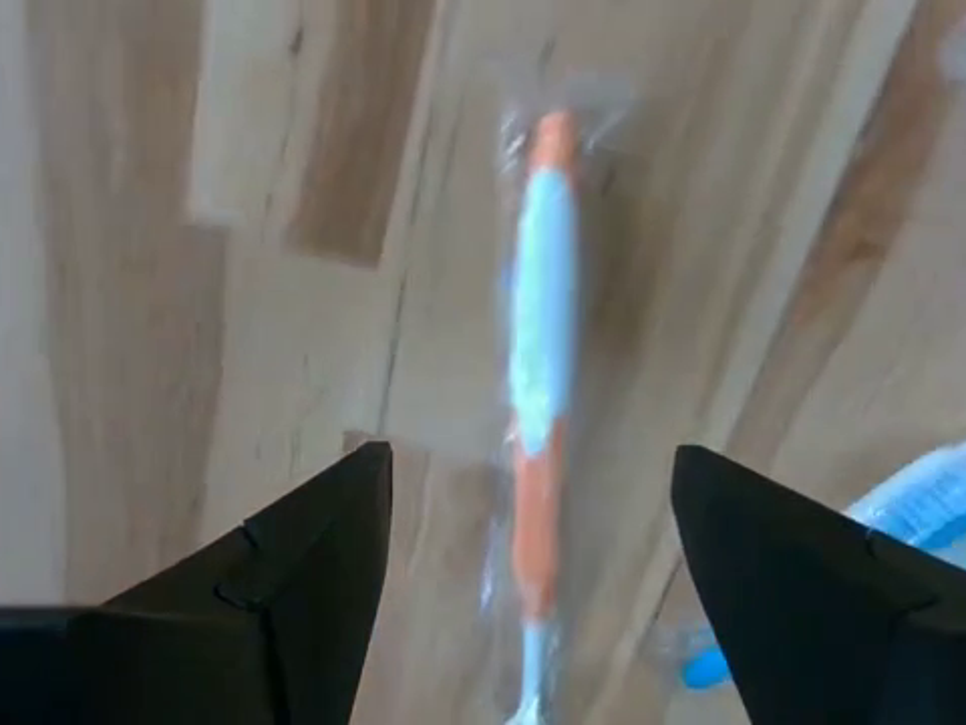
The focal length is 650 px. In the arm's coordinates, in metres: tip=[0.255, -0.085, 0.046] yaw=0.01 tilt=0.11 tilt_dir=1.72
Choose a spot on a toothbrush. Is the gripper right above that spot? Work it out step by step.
Toothbrush: at (542, 305)
Spot straight below the gripper: (520, 405)
Offset right in the picture: about 0.005 m
Offset up in the picture: about 0.024 m
Picture right, in the arm's axes = (cos(yaw), sin(yaw)) = (cos(0.01), sin(0.01)) = (1.000, 0.010)
Picture up, in the arm's axes = (-sin(yaw), cos(yaw)) = (-0.010, 1.000)
Move = offset right * picture right + offset up * picture up = 0.005 * (1.000, 0.010) + 0.024 * (-0.010, 1.000) = (0.005, 0.024) m
New position = tip + move = (0.255, -0.085) + (0.005, 0.024) = (0.260, -0.061) m
Distance to move = sqrt(0.005^2 + 0.024^2) = 0.025 m
Lined up (within 0.02 m)? 0.025 >= 0.02, so no
